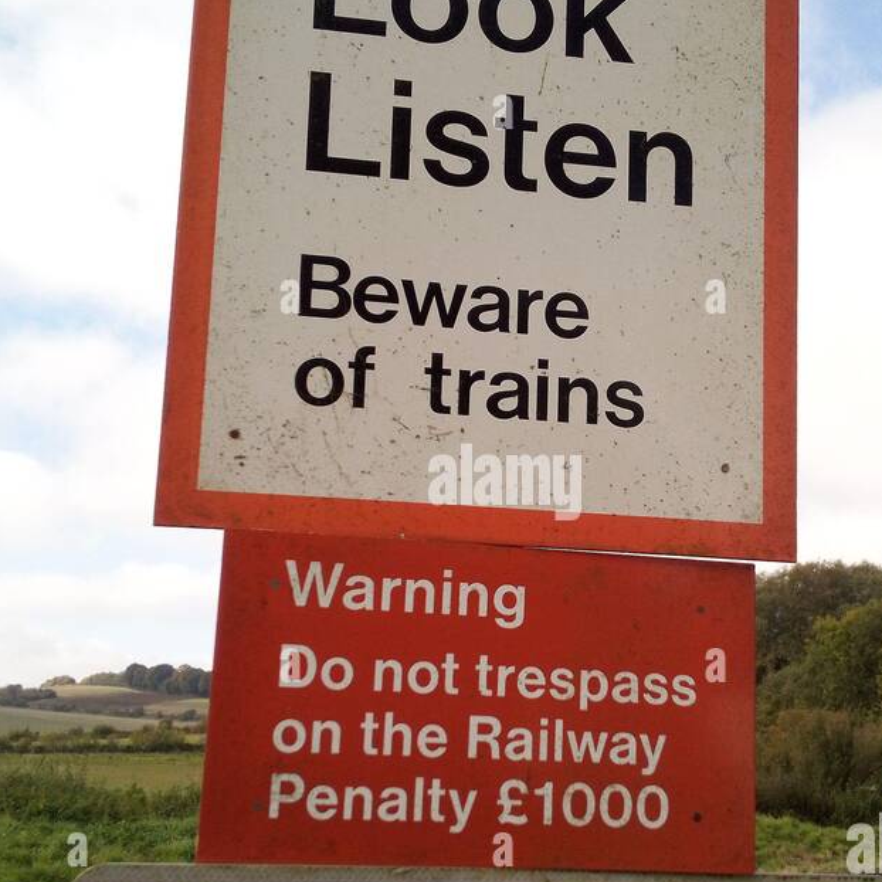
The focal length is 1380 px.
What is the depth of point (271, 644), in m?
0.99
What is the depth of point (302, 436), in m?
1.05
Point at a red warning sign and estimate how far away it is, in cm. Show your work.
Position in the image: (481, 709)
Opposite edges: (213, 696), (753, 721)
Size in pixels = sqrt((753 - 213)**2 + (721 - 696)**2) = 541 px
Physical size ~ 39.4 cm
Depth = focal length * physical size / size in pixels = 1380 * 39.4 / 541 = 100.5 cm
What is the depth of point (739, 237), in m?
1.14
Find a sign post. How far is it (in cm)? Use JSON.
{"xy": [413, 579], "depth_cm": 101.2}
